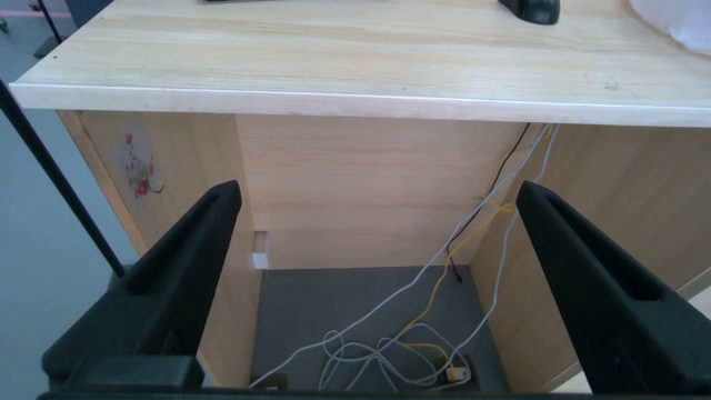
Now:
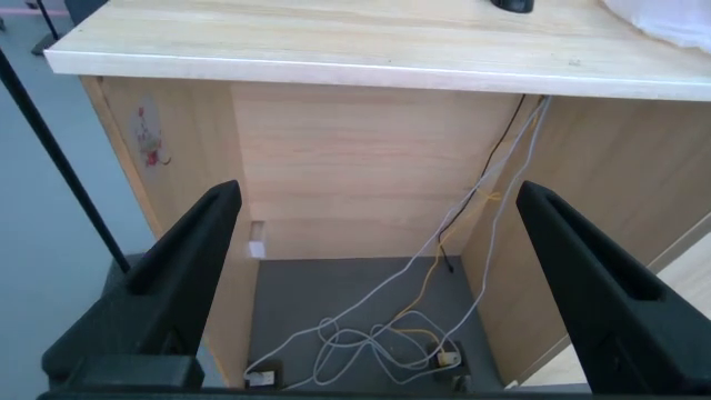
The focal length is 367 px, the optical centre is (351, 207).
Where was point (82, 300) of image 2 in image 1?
[83, 312]
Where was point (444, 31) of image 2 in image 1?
[462, 50]
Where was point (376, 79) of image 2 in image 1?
[387, 109]
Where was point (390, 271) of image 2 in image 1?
[399, 282]
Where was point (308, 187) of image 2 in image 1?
[312, 198]
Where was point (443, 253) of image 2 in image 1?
[452, 263]
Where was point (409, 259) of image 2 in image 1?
[418, 270]
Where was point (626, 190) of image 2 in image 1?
[651, 208]
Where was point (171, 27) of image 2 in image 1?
[158, 50]
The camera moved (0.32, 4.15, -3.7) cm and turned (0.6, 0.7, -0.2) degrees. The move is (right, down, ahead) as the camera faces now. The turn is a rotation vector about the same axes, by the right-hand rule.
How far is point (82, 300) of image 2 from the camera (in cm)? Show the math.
Same point in image 1: (83, 312)
Lens distortion: small
With the camera's turn undone = (83, 312) rotated by (-0.6, -0.7, 0.2) degrees = (75, 316)
Disparity in y = 316 - 300 = 16 px
Pixels from centre = 316 - 207 = 109 px
Depth = (focal length * move down - pixels from centre * move ahead) / disparity = (367 * 4.15 - 109 * (-3.7)) / 16 = (1523.05 - (-403.3)) / 16 = 1926.35 / 16 = 120.4 cm
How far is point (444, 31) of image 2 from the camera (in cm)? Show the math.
Same point in image 1: (462, 50)
Lens distortion: small
With the camera's turn undone = (462, 50) rotated by (-0.6, -0.7, 0.2) degrees = (457, 55)
Disparity in y = 55 - 31 = 24 px
Pixels from centre = 55 - 207 = -152 px
Depth = (focal length * move down - pixels from centre * move ahead) / disparity = (367 * 4.15 - (-152) * (-3.7)) / 24 = (1523.05 - 562.4) / 24 = 960.65 / 24 = 40.0 cm
